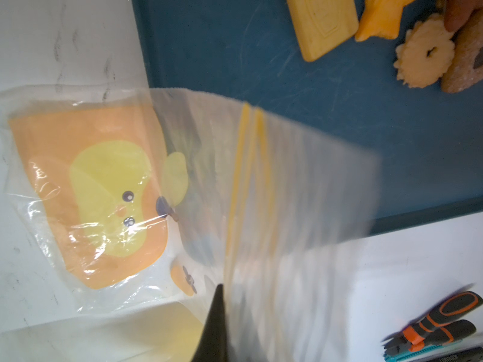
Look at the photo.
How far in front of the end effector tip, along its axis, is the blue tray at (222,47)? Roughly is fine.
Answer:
3 inches
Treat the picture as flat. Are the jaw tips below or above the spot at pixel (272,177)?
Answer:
below
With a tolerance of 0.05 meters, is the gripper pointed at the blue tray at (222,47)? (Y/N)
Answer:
N
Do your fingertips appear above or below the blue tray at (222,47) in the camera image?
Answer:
below
